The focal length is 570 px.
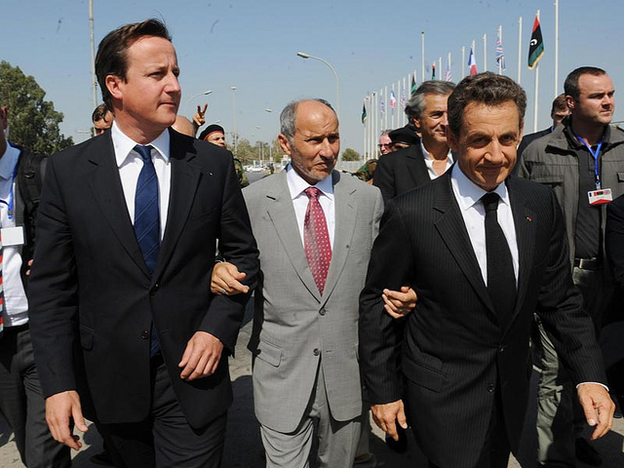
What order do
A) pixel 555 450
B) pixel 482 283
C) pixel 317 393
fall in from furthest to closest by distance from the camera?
pixel 555 450 > pixel 317 393 > pixel 482 283

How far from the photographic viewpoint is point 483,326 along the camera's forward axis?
2041 mm

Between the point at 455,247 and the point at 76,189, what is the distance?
54.5 inches

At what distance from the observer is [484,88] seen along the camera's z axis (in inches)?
79.1

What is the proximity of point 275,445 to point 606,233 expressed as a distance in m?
1.85

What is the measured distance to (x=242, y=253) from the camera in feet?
7.79

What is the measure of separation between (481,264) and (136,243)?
4.09 feet

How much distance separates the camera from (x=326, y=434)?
8.96 feet

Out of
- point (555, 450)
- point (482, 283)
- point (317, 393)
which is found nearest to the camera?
point (482, 283)

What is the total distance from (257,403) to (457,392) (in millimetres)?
1043

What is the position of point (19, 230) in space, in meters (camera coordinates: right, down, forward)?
(-1.42, -0.02, 2.79)

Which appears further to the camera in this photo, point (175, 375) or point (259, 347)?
point (259, 347)

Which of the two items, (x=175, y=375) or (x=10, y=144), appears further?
(x=10, y=144)

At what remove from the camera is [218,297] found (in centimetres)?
228

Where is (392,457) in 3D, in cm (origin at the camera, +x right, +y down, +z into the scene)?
(52, 145, 372)

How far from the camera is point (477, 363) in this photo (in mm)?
2072

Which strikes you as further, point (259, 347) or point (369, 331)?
point (259, 347)

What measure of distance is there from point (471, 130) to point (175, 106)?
1.10 metres

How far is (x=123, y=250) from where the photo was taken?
2072 mm

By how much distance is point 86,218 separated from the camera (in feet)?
6.79

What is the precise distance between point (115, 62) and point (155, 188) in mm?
483

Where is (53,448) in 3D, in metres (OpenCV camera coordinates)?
(-1.17, 0.98, 2.61)

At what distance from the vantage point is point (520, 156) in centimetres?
421
